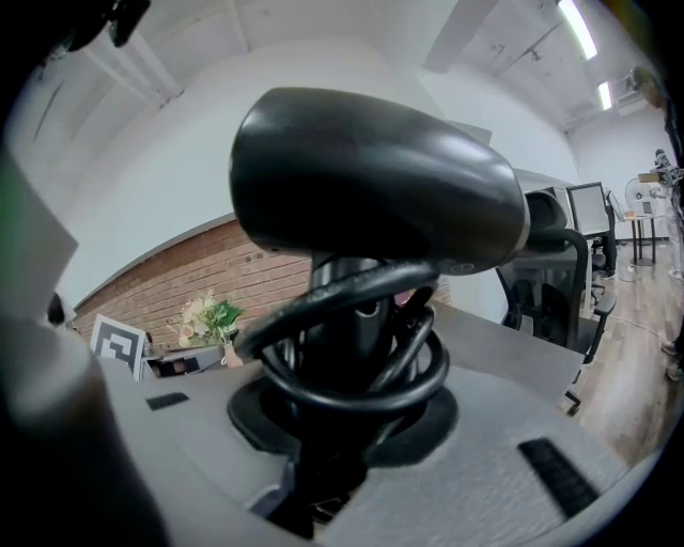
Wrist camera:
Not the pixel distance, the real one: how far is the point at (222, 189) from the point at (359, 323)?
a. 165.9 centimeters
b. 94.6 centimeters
b
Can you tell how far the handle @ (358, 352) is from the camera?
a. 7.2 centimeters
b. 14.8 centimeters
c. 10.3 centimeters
a
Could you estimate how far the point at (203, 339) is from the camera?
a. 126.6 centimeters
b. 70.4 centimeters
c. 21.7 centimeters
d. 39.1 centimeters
d
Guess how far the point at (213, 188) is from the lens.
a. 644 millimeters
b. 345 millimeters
a
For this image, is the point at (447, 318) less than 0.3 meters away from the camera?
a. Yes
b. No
b
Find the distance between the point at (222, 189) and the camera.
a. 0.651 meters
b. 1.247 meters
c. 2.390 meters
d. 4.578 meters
a
